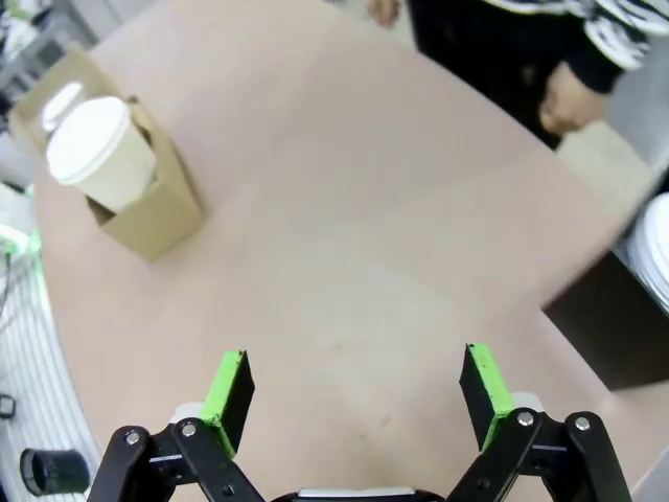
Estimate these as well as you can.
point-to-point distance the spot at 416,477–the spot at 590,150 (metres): 1.434
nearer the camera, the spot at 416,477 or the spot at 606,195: spot at 416,477
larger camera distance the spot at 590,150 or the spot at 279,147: spot at 590,150
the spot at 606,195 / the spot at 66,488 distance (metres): 1.691
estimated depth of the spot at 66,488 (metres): 0.423
